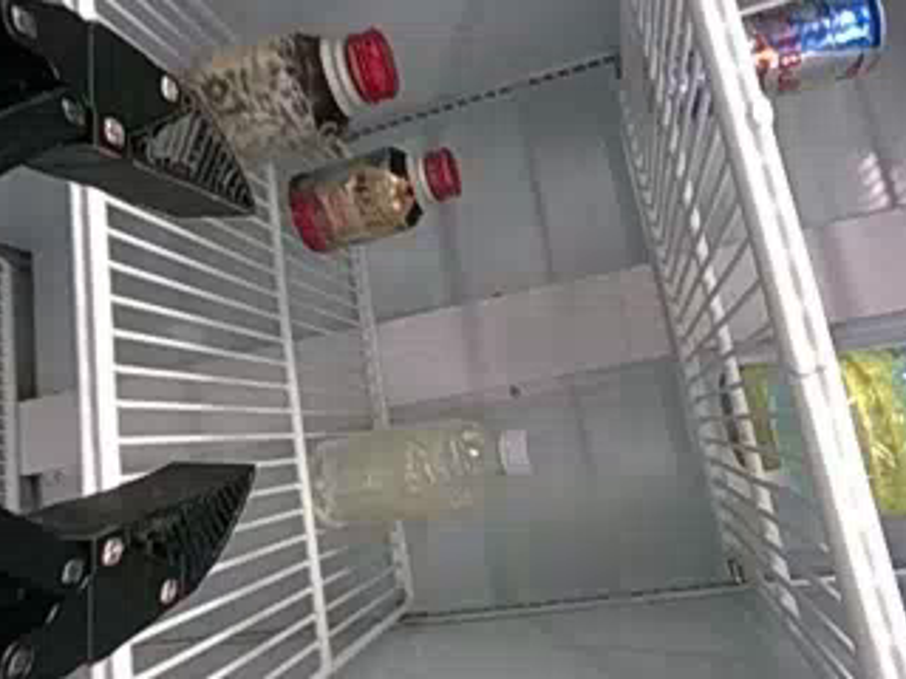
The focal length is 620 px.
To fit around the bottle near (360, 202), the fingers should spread 57 millimetres.
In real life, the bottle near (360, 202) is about 127 millimetres long.
